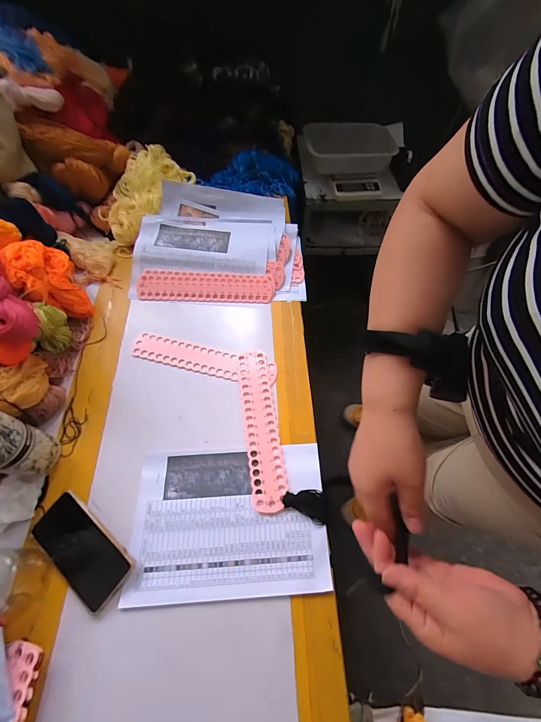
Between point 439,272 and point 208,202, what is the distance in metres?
0.68

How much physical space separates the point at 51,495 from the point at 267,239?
0.66 meters

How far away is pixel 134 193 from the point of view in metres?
0.78

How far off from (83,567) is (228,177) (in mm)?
911

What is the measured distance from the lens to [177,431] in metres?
0.56

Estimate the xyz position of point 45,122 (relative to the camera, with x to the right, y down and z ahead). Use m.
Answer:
(-0.542, -0.578, 0.782)

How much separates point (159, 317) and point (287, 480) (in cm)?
43.3

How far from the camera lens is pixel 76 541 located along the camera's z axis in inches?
20.56

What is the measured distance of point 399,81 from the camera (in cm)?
103.0

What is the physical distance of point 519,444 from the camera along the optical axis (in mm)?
308

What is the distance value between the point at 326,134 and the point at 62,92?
2.530ft

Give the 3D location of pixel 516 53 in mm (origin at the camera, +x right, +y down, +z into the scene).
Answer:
(850, -1057, 1013)

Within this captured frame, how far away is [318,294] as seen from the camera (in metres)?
1.44

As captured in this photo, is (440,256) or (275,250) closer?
(440,256)

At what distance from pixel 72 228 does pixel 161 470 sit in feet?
2.16

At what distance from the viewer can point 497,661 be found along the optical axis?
210mm

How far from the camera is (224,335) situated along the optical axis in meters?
0.66

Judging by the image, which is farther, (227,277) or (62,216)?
(62,216)

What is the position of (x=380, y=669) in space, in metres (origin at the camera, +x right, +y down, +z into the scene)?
(0.329, 0.908, 0.878)

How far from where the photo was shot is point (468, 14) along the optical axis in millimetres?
889

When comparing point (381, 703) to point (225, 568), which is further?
point (381, 703)

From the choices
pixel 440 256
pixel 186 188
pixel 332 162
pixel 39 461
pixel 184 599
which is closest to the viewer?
pixel 440 256

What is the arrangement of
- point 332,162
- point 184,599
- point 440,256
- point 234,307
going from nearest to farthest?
1. point 440,256
2. point 184,599
3. point 234,307
4. point 332,162
